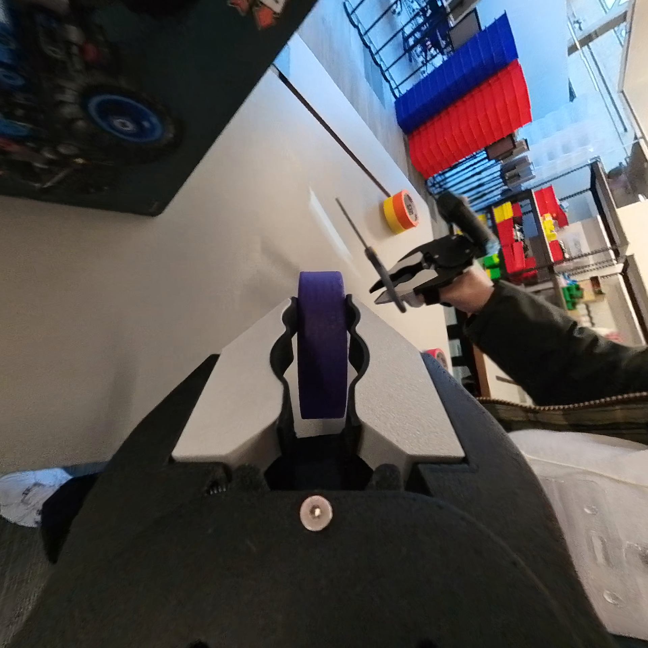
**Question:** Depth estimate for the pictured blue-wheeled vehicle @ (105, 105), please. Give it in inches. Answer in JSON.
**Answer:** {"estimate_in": 5.8}

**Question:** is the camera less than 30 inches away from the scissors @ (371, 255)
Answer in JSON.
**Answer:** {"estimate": true}

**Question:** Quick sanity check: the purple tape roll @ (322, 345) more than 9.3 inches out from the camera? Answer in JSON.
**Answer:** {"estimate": false}

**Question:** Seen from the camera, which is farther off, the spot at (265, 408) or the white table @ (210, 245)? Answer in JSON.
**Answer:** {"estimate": "white table @ (210, 245)"}

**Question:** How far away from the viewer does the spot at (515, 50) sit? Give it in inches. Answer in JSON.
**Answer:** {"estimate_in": 112.2}

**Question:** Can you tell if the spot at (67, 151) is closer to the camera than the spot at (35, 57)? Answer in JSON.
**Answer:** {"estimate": false}

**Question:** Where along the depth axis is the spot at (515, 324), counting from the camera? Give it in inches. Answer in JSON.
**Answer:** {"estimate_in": 16.4}

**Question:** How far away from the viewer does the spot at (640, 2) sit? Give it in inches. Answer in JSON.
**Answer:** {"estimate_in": 121.5}

